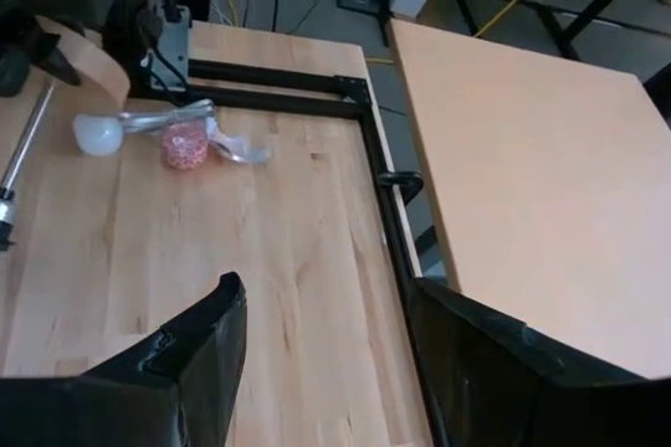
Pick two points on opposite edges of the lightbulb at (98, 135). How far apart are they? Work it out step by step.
Real size ≈ 5.5 cm
Edges: (75, 135), (123, 135)
Apparent size = 123 − 75 = 48 px
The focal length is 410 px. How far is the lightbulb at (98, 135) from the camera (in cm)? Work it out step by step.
Depth = focal length × real size / apparent size = 410 × 5.5 / 48 = 47.0 cm
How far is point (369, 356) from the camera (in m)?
0.49
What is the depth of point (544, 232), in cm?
69.7
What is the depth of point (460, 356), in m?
0.08
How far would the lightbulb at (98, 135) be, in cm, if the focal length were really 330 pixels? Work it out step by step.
Depth = focal length × real size / apparent size = 330 × 5.5 / 48 = 37.8 cm
